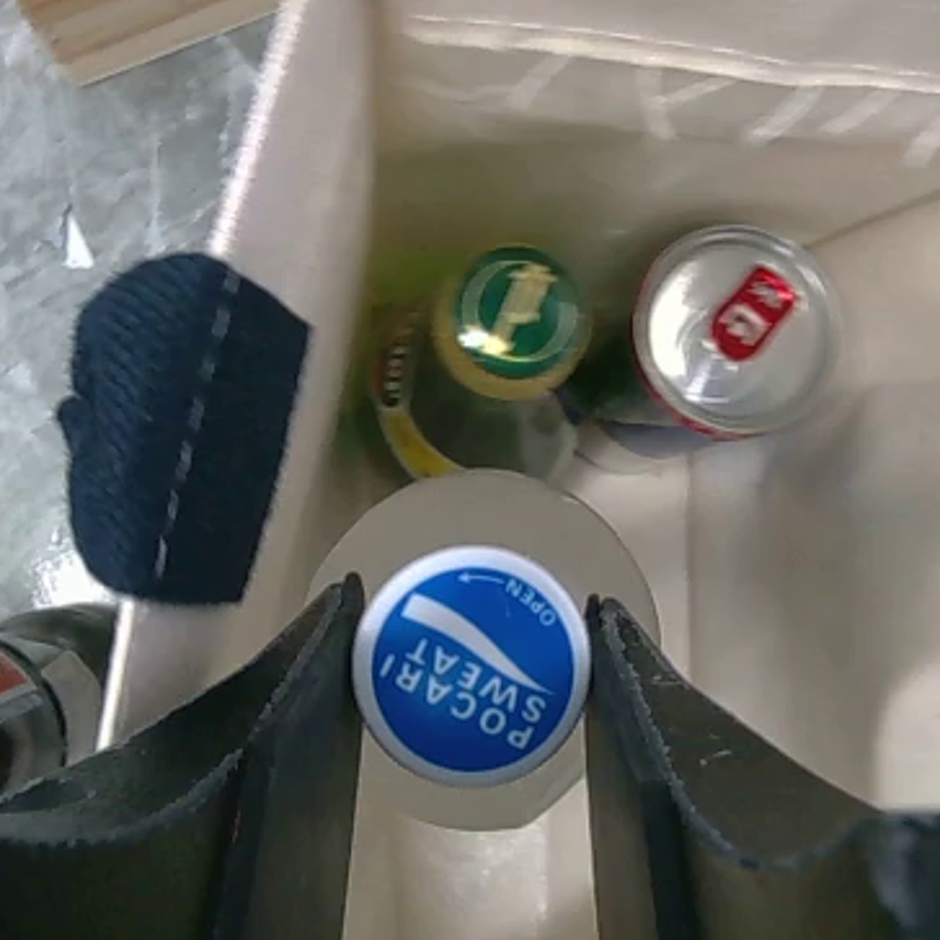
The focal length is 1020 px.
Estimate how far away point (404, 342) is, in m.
0.24
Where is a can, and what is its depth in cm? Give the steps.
Pixel: (724, 357)
Endpoints: (671, 246), (725, 437)
Size in pixels = √((725 - 671)² + (437 - 246)²) = 198 px
Actual size ≈ 4.9 cm
Distance = focal length × actual size / size in pixels = 1020 × 4.9 / 198 = 25.2 cm
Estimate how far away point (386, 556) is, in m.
0.15
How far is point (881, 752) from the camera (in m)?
0.23
